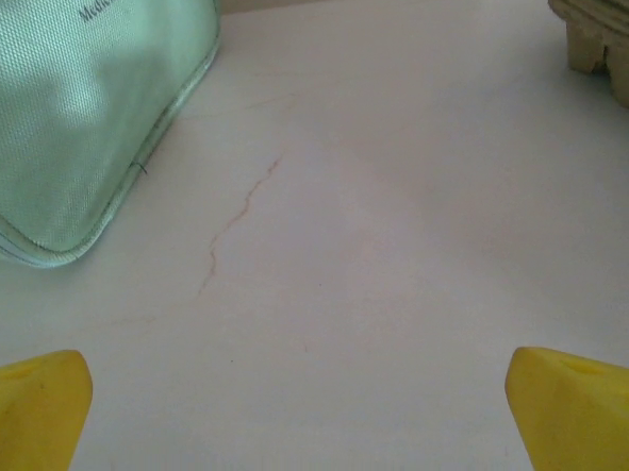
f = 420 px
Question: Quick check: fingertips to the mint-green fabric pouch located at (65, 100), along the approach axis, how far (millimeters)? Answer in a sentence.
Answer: The gripper's remaining advance to be level with the mint-green fabric pouch located at (65, 100) is 129 millimeters.

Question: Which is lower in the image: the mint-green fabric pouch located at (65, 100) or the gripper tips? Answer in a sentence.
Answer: The gripper tips are lower in the image.

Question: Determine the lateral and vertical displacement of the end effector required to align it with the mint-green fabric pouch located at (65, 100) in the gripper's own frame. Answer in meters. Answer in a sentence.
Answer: The in-plane displacement from the gripper axis to the mint-green fabric pouch located at (65, 100) amounts to 0.107 meters left and 0.036 meters up.

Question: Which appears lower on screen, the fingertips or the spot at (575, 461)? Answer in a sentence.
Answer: In the picture, the spot at (575, 461) appears lower than the fingertips.

